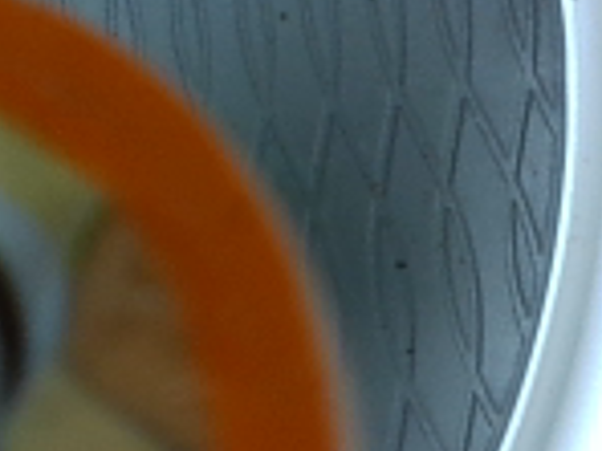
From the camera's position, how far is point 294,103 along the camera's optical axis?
189 millimetres

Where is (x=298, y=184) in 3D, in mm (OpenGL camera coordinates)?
(0, 6, -189)

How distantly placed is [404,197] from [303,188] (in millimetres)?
15

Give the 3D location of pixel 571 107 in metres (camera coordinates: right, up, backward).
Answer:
(0.040, 0.018, -0.188)

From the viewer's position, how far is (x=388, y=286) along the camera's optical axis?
0.189 meters

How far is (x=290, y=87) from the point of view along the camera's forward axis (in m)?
0.189

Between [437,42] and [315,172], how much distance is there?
2.7cm

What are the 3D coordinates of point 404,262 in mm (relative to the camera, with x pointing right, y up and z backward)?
(16, -5, -189)

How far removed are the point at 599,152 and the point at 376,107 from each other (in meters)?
0.033

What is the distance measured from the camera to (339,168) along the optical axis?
189mm

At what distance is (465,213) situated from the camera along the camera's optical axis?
0.621 ft

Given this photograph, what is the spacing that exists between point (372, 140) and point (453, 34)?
2.0 cm

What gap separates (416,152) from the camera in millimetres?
189

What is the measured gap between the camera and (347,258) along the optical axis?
18.9 cm

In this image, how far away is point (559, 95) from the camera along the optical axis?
19.0 centimetres

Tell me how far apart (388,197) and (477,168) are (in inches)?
0.55

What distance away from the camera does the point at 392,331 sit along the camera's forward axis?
18.8 cm
